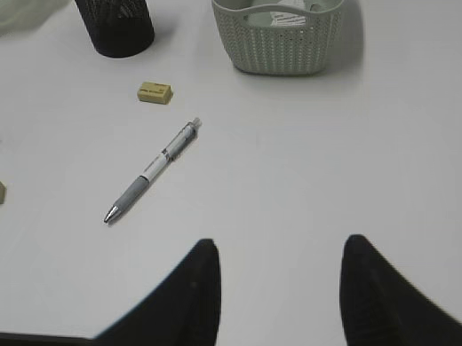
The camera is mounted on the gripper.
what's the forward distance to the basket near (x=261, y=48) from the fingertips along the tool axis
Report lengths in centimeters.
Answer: 40.7 cm
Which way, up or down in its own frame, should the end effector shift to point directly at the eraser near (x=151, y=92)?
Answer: Down
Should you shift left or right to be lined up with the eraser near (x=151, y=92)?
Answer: Left
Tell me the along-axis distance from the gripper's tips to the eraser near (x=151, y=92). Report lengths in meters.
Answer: 0.396 m
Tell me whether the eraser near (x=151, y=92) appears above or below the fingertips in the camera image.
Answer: Above
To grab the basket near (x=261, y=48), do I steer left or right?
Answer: Left
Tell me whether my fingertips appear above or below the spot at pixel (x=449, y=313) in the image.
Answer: Above
